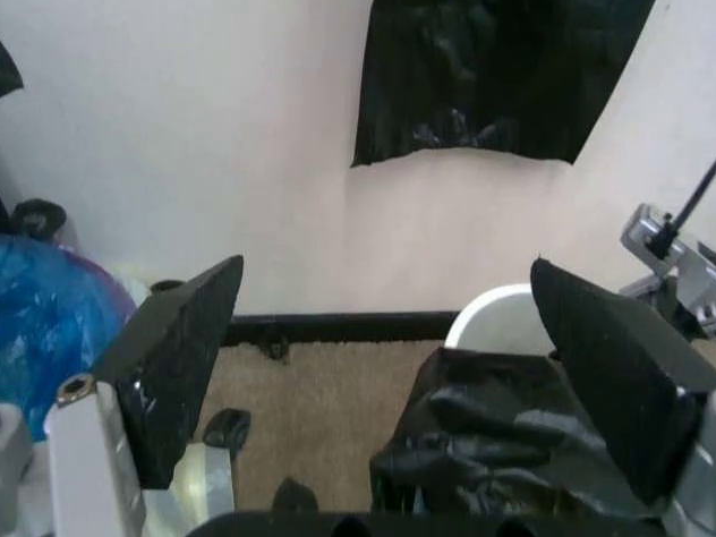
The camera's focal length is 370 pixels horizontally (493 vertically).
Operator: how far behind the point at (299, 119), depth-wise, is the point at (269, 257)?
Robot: Approximately 10.5 cm.
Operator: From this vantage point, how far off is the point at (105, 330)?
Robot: Approximately 38.0 cm.
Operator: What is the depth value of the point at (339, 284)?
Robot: Approximately 58.9 cm.
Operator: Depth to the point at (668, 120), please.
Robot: Approximately 50.3 cm.
